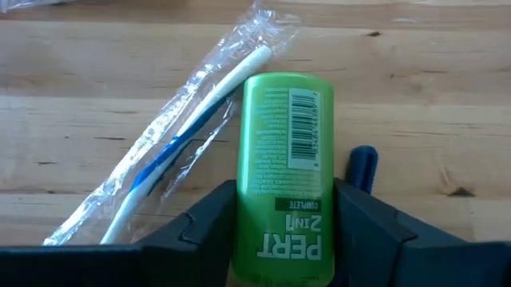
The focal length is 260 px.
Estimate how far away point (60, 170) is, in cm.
11.6
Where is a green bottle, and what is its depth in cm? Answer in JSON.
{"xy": [285, 167], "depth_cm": 9.2}
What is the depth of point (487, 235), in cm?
11.4
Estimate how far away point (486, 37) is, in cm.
14.1
